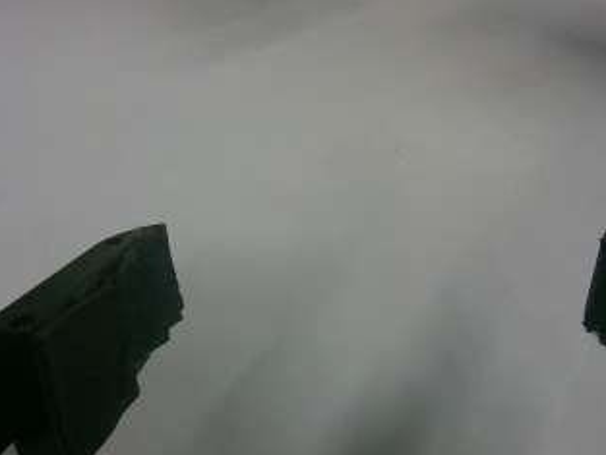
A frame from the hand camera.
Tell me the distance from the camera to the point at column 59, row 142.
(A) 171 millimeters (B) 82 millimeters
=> A
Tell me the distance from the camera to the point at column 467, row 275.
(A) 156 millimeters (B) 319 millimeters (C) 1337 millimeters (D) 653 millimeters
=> A
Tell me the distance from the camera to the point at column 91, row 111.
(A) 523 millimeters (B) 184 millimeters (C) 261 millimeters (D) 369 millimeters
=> B
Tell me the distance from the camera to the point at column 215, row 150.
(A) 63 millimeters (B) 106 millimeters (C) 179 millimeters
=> C
